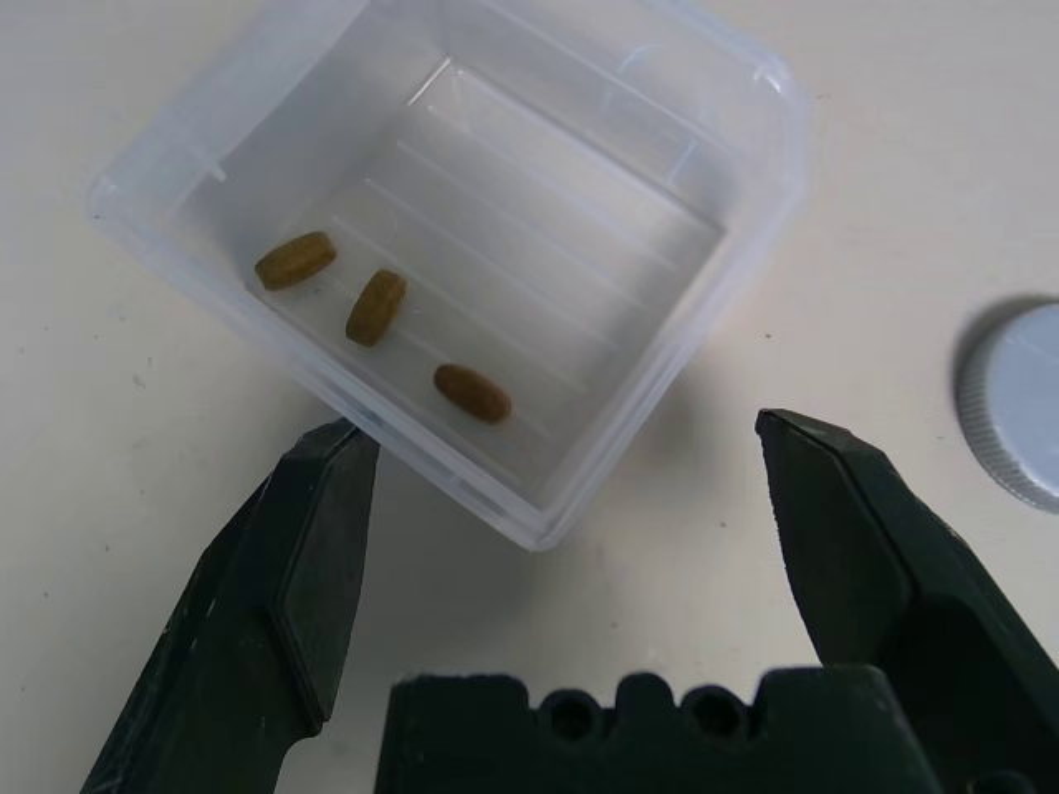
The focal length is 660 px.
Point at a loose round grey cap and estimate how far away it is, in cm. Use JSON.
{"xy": [1013, 406], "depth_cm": 14.5}
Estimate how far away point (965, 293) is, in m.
0.159
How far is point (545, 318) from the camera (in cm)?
15.9
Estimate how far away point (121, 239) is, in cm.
17.1
